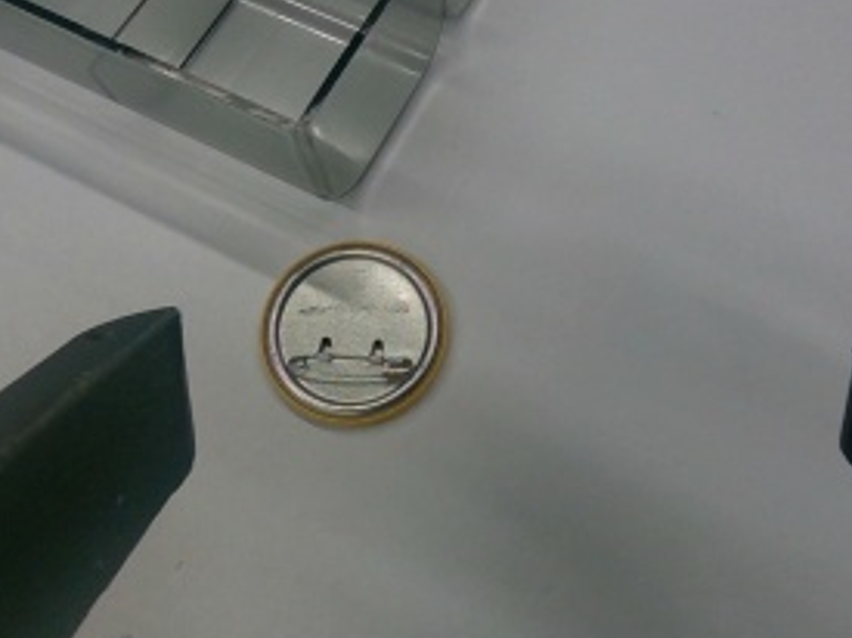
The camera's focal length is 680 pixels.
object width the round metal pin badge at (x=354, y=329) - 4 cm.
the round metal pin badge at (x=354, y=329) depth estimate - 16 cm.
